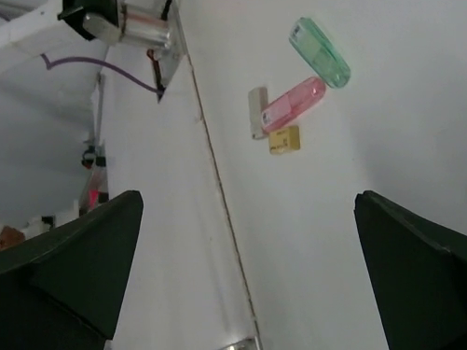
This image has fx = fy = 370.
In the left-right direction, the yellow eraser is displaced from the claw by three centimetres to the right.
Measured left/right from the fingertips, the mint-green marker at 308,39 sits five centimetres to the right.
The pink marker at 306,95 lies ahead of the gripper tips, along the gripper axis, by seventeen centimetres.
